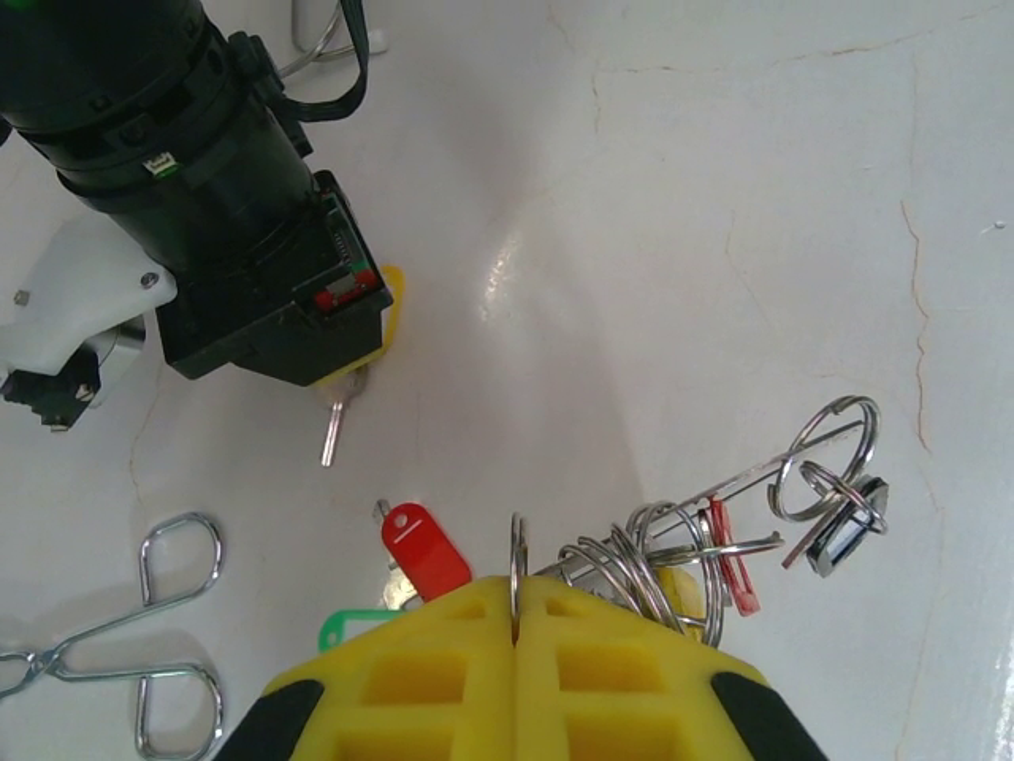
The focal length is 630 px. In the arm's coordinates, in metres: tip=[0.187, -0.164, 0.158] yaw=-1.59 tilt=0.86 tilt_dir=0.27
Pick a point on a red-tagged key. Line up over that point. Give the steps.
Red-tagged key: at (431, 562)
Going straight down, the gripper lands at: (651, 614)
Gap right in the image ~ -0.086 m
Gap up in the image ~ 0.021 m
Image right, in the arm's axes = (cos(yaw), sin(yaw)) = (cos(-1.59), sin(-1.59)) = (-0.019, -1.000)
Image up, in the arm's axes = (-sin(yaw), cos(yaw)) = (1.000, -0.019)
Move = gap right * image right + gap up * image up = -0.086 * (-0.019, -1.000) + 0.021 * (1.000, -0.019) = (0.023, 0.086) m
Goal = tip + move = (0.187, -0.164) + (0.023, 0.086) = (0.210, -0.078) m
Distance to move = sqrt(0.023**2 + 0.086**2) = 0.089 m
Lined up before moving (within 0.02 m)? 0.089 >= 0.02, so no
